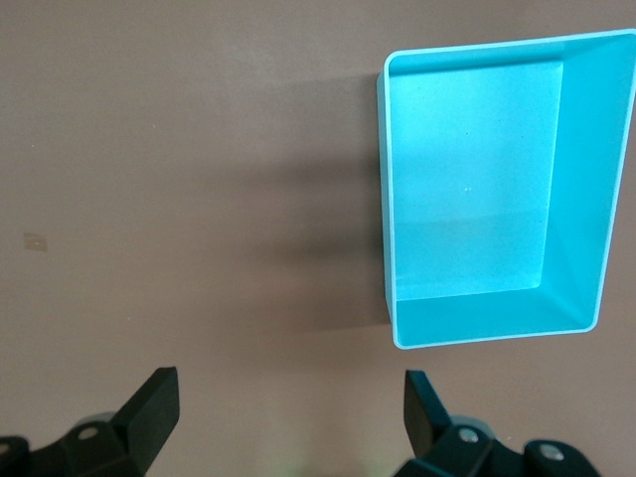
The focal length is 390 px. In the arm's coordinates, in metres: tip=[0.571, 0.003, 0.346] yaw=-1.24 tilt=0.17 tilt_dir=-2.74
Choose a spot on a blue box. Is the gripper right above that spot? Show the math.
Blue box: pixel (504, 134)
Where the gripper would land: (305, 209)
Offset right in the picture ≈ 0.250 m
Offset up in the picture ≈ 0.091 m
Picture right, in the arm's axes = (cos(yaw), sin(yaw)) = (cos(-1.24), sin(-1.24)) = (0.325, -0.946)
Picture up, in the arm's axes = (-sin(yaw), cos(yaw)) = (0.946, 0.325)
Move = offset right · picture right + offset up · picture up = 0.250 · (0.325, -0.946) + 0.091 · (0.946, 0.325) = (0.167, -0.207) m
New position = tip + move = (0.571, 0.003) + (0.167, -0.207) = (0.738, -0.204) m
Length of the move = √(0.167² + (-0.207)²) = 0.266 m
Lined up (within 0.02 m)? 0.266 ≥ 0.02, so no
